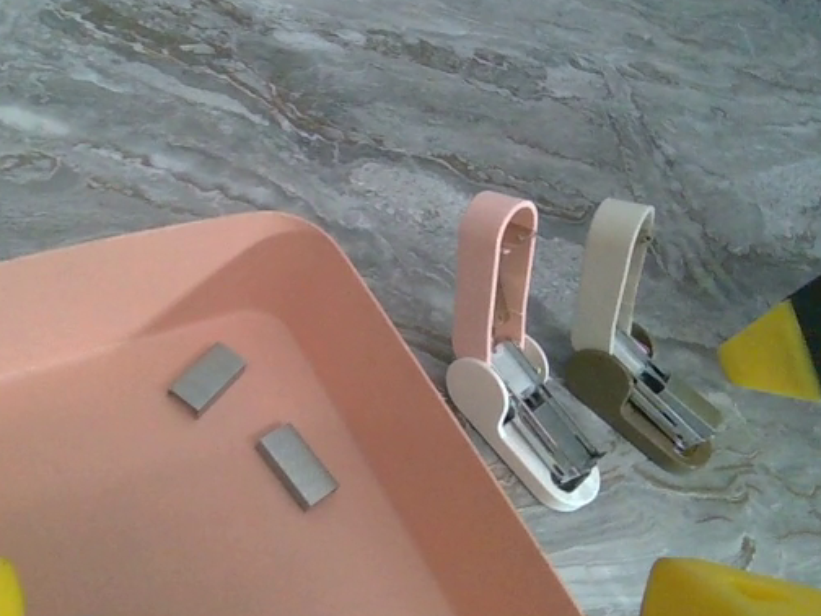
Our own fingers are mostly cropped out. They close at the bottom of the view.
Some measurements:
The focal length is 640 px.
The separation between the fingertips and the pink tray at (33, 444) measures 5 in.
